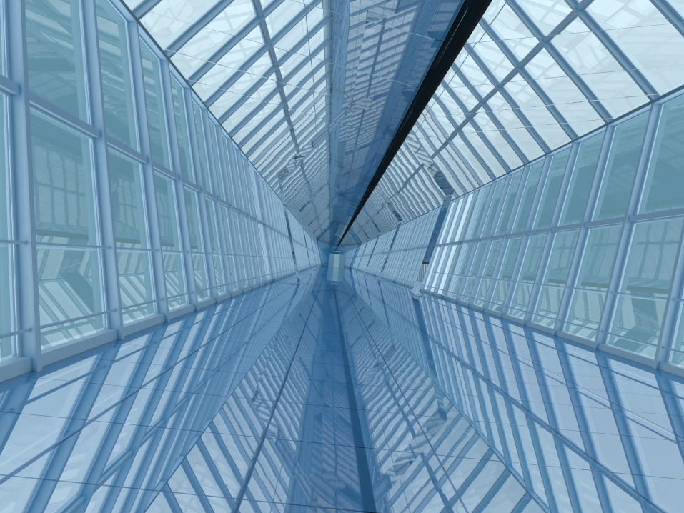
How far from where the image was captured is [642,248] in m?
32.5

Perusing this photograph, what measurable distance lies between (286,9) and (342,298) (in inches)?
504

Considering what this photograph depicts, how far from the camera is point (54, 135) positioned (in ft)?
104

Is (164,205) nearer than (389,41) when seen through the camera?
No

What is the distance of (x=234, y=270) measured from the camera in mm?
26063

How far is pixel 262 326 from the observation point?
9692 mm

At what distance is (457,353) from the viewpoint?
29.1 feet

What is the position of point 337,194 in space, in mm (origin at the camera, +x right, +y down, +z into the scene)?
(-182, -2595, 26686)

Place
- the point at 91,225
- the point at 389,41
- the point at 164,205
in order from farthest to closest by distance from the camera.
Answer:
1. the point at 91,225
2. the point at 164,205
3. the point at 389,41

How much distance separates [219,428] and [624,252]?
929 centimetres

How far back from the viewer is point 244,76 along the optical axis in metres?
10.9

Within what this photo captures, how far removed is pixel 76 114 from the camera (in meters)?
31.3

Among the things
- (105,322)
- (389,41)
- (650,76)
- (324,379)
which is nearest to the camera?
(324,379)

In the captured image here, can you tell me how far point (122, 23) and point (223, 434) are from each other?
34815 millimetres

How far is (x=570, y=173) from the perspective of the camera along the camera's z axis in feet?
50.4

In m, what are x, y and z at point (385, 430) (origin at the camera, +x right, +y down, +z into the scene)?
(0.28, 1.07, 4.49)

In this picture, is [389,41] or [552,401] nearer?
[552,401]

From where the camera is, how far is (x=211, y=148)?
1518 cm

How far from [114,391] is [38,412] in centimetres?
76

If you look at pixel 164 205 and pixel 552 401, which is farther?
pixel 164 205

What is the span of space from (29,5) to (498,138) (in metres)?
35.9

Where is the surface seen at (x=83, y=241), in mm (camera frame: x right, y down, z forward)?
(-11163, -630, 27164)

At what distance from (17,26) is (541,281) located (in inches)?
510
